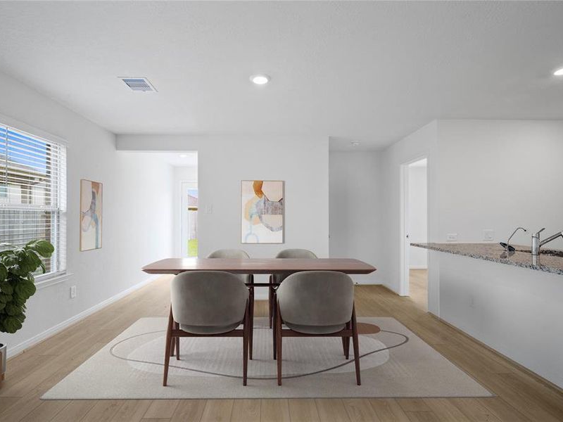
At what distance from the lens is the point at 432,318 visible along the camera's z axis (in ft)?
14.7

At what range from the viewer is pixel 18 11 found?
6.95ft

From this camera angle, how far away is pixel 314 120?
4570mm

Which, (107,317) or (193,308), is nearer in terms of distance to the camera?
(193,308)

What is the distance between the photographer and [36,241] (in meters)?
2.74

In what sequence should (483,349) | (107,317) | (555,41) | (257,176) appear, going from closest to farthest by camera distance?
(555,41) < (483,349) < (107,317) < (257,176)

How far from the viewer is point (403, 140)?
5.69m

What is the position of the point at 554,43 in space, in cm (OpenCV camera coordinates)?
(190, -117, 258)

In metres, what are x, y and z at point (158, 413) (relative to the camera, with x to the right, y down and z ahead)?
(-0.76, 1.25, 2.23)

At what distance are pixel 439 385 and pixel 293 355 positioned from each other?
117 centimetres

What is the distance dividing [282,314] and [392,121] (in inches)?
122

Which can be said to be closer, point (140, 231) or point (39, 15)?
point (39, 15)

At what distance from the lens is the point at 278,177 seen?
17.7 ft

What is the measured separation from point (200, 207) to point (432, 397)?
12.6 feet

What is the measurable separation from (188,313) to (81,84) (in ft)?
7.67

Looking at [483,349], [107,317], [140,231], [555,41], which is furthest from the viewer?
[140,231]

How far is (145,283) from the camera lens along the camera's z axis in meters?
6.55

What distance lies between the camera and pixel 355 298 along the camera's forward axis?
5.50 meters

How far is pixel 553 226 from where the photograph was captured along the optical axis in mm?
4541

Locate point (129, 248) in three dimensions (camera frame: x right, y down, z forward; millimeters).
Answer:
(-2468, 610, 5835)

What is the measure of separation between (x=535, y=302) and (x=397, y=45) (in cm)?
224

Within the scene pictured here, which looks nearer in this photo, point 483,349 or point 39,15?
point 39,15

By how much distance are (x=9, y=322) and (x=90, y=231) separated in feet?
6.92
